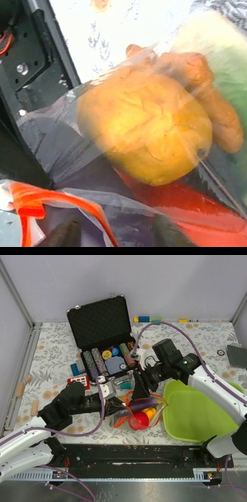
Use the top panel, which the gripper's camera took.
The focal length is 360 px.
Operator: narrower than 100 mm, the yellow-orange pepper at <145, 127>?
Robot: yep
